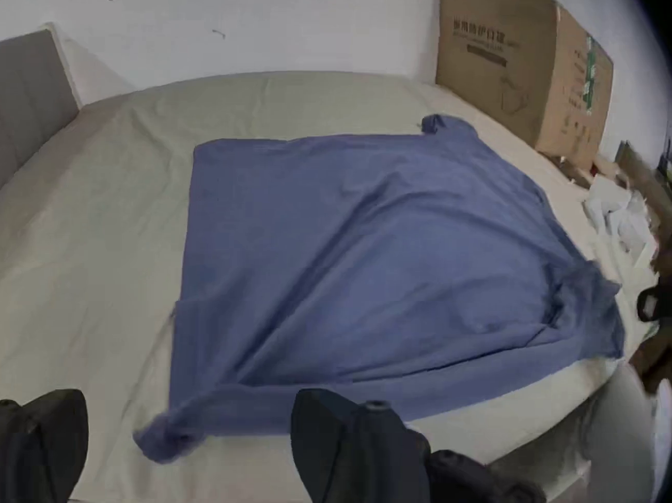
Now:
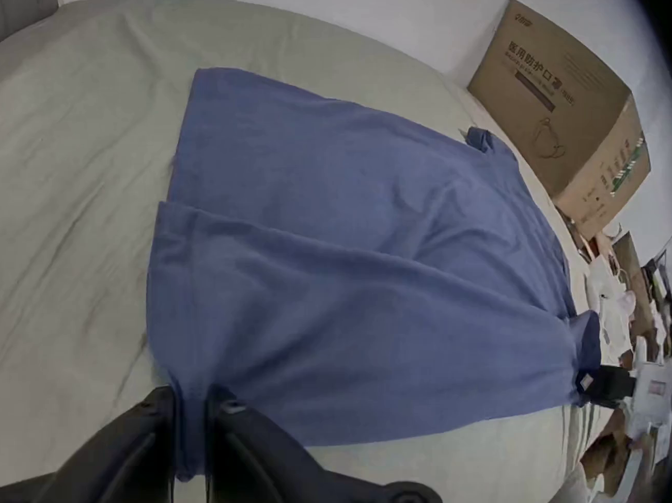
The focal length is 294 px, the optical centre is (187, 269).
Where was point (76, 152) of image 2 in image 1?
[128, 214]
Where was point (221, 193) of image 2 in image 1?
[221, 219]
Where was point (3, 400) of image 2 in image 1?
[105, 345]
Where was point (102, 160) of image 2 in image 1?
[146, 215]
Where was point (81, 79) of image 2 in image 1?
[118, 168]
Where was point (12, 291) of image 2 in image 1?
[105, 291]
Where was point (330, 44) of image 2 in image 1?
[297, 91]
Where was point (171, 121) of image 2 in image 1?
[184, 184]
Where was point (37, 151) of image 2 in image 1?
[102, 217]
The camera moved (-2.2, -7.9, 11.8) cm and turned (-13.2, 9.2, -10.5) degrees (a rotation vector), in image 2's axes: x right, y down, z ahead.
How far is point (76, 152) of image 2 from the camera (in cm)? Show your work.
Match in image 1: (128, 214)
Lens distortion: too large to triangulate
Estimated depth ≈ 22.6 cm
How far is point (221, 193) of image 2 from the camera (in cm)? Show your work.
Match in image 1: (221, 219)
Lens distortion: small
Without the rotation = (221, 219) rotated by (13.2, -9.2, 10.5) degrees = (190, 149)
Shift in y = 149 − 193 = -44 px
Pixels from centre = 149 − 269 = -120 px
Depth = (focal length × move down − pixels from centre × move ahead) ÷ shift = (294 × (-7.9) − (-120) × 11.8) ÷ (-44) = (-2322.6 − (-1416)) ÷ (-44) = -906.6 ÷ (-44) = 20.6 cm
